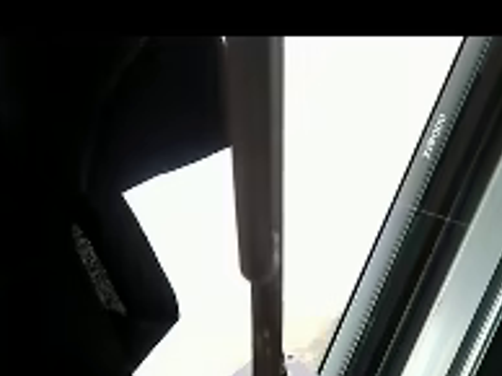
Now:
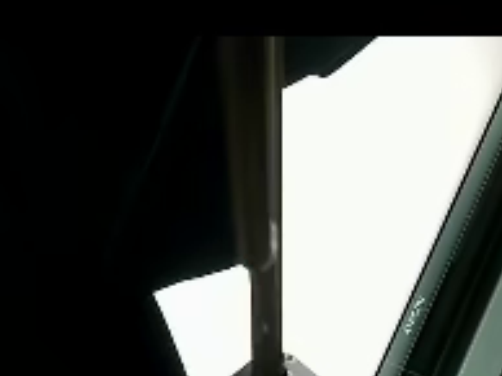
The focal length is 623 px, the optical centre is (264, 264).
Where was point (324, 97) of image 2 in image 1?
out of view
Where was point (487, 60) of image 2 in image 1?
out of view
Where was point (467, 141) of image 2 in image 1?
out of view
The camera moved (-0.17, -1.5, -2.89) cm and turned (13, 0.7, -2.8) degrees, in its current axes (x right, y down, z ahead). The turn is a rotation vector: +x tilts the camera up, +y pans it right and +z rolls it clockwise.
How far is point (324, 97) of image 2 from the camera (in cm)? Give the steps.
Match in image 1: out of view, so can't triangulate
Depth ≈ 31.9 cm
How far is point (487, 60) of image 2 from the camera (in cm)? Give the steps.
Match in image 1: out of view, so can't triangulate
Depth ≈ 34.0 cm
